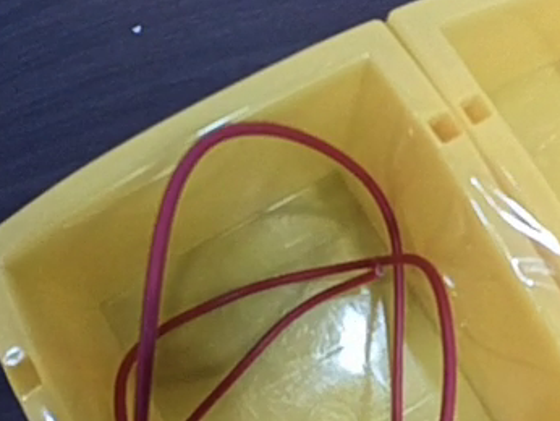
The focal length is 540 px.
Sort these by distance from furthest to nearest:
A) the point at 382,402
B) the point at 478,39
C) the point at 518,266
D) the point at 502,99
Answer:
the point at 502,99 → the point at 382,402 → the point at 478,39 → the point at 518,266

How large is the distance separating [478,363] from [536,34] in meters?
0.116

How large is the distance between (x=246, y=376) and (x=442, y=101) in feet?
0.365

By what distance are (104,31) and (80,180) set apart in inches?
5.21

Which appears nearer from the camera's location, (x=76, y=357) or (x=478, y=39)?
(x=76, y=357)

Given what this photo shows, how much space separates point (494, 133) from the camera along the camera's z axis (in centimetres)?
12.3

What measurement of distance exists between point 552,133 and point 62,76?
0.209 m

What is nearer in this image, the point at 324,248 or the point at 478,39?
the point at 478,39

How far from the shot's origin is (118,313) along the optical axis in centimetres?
18.2

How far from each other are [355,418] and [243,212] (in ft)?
0.263

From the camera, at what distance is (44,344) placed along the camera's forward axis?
113 mm

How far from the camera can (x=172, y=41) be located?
224 mm

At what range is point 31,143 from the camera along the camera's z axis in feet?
0.690

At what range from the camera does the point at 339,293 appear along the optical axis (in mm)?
188

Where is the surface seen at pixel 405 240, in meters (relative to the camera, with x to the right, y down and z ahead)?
(0.039, 0.009, 0.167)

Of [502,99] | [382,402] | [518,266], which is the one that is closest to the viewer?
[518,266]

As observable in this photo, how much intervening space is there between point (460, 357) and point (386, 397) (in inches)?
1.17

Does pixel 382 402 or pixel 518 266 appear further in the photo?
pixel 382 402

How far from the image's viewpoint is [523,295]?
0.372ft

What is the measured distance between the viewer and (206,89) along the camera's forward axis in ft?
0.709

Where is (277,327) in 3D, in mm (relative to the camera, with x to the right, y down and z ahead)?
(-1, 40, 184)

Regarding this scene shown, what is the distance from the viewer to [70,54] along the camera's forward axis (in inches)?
8.78

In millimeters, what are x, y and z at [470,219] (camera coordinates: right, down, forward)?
(44, 2, 122)
